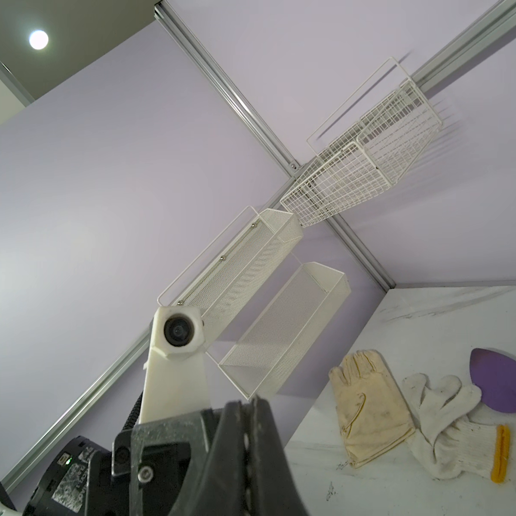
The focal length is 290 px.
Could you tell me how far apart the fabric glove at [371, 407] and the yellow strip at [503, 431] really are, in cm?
Roughly 22.0 cm.
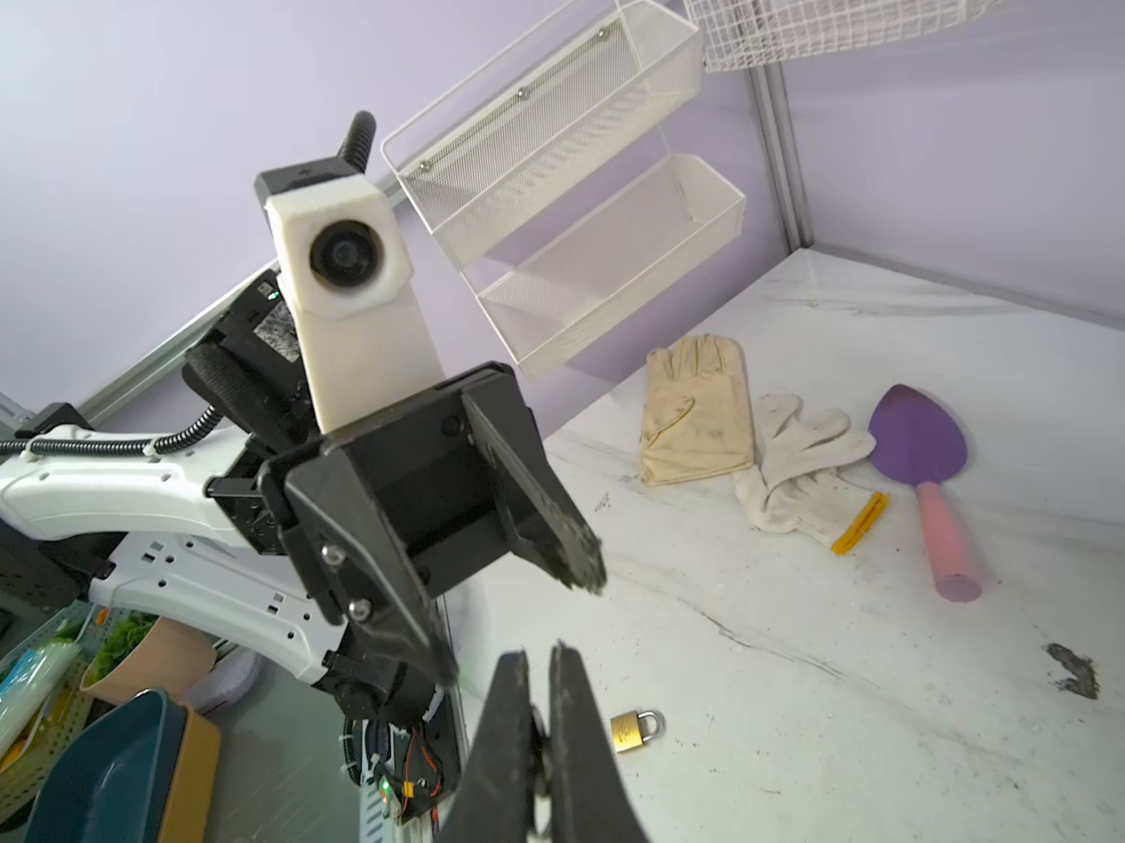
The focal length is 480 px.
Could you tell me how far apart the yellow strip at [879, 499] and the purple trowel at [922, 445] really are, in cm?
Roughly 6.8 cm.
